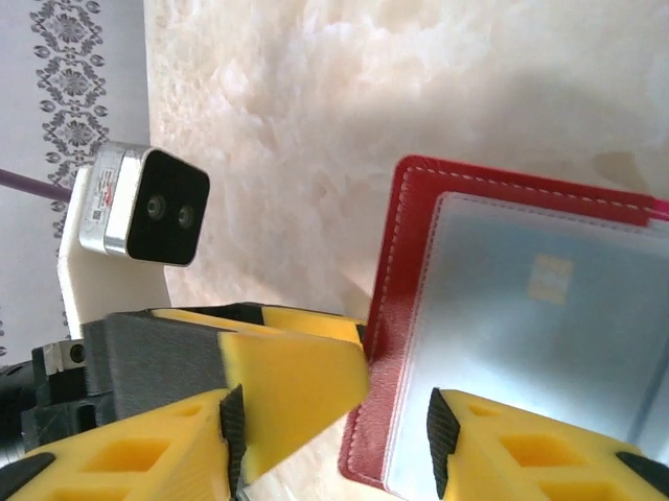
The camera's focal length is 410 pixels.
From this vantage point, how far off is the spot at (312, 106)? Answer in a sentence. The distance from the camera to the spot at (312, 106) is 20.8 centimetres.
Out of the spot at (442, 54) and the spot at (557, 47), which is closer in? Answer in a sentence. Depth-wise, of the spot at (442, 54) and the spot at (557, 47), the nearer is the spot at (557, 47).
What is the true 3D distance from the spot at (312, 106) to the spot at (65, 165)? Answer in a sentence. The distance from the spot at (312, 106) to the spot at (65, 165) is 43.6 centimetres.
Work out how far the spot at (28, 379) is from the camera's viewpoint. Answer in a sentence. The camera depth at the spot at (28, 379) is 15.7 centimetres.
